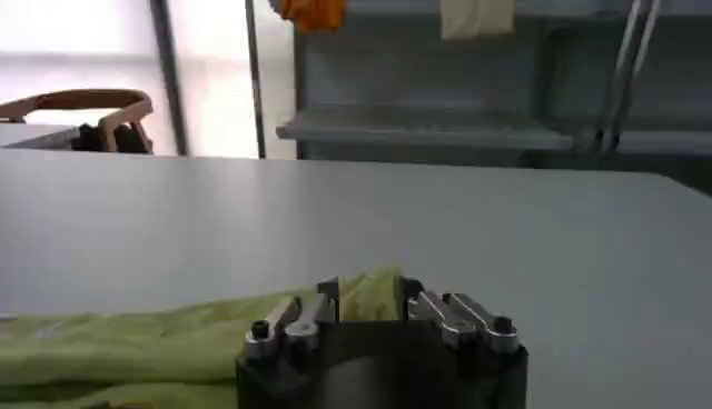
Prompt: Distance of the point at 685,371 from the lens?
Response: 233 mm

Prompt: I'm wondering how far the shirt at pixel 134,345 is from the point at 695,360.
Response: 363 mm

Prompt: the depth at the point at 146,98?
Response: 1661 mm

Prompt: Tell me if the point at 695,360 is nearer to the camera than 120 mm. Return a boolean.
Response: False

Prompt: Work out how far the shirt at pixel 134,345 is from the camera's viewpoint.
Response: 227 mm

